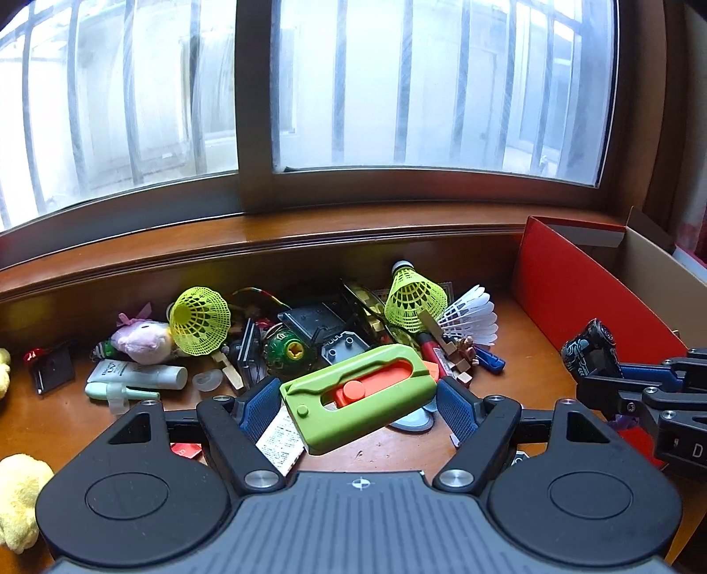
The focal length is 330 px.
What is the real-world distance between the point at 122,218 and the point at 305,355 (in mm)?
340

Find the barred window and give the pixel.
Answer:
(397, 88)

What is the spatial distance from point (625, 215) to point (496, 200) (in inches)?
13.89

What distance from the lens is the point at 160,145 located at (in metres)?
0.424

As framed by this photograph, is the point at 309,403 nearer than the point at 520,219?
Yes

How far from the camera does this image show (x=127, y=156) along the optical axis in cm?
41.1

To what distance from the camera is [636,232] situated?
39.7 centimetres

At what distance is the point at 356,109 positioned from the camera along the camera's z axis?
19.31 inches

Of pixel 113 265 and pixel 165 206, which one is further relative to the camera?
pixel 165 206

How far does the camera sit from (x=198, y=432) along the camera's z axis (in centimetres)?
8.7

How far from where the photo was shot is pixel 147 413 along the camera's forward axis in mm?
81

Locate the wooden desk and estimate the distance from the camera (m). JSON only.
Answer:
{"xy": [522, 353], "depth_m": 0.340}

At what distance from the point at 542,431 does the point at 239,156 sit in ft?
1.308

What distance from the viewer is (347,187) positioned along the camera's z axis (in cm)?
41.8

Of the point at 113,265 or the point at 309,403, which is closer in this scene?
the point at 309,403

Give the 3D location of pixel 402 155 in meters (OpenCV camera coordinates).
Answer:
(0.076, -0.268, 0.561)

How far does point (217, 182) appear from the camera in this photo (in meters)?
0.394

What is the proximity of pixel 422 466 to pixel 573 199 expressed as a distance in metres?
0.586

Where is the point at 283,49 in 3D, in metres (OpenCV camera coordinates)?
(-0.120, -0.395, 0.396)
